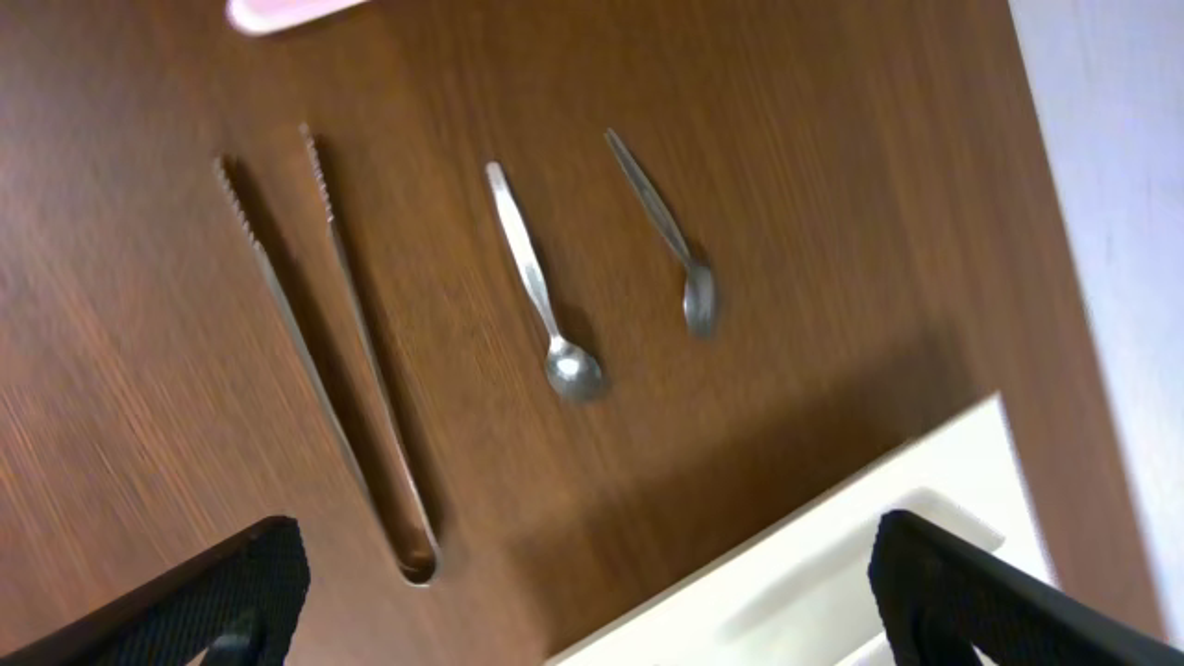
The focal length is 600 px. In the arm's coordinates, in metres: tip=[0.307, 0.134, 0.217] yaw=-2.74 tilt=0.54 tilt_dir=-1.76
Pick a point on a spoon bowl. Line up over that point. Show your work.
Spoon bowl: pixel (574, 369)
Spot straight below the gripper: (451, 394)
Gap right in the picture ≈ 0.064 m
Gap up in the picture ≈ 0.012 m
Picture right, in the arm's axes = (cos(yaw), sin(yaw)) = (cos(-2.74), sin(-2.74)) = (-0.920, -0.391)
Picture up, in the arm's axes = (-sin(yaw), cos(yaw)) = (0.391, -0.920)
Move = gap right × picture right + gap up × picture up = 0.064 × (-0.920, -0.391) + 0.012 × (0.391, -0.920) = (-0.054, -0.036) m
Goal = tip + move = (0.307, 0.134) + (-0.054, -0.036) = (0.253, 0.098) m
Length of the move = √((-0.054)² + (-0.036)²) = 0.065 m
Already lined up (within 0.02 m)? 0.065 ≥ 0.02, so no
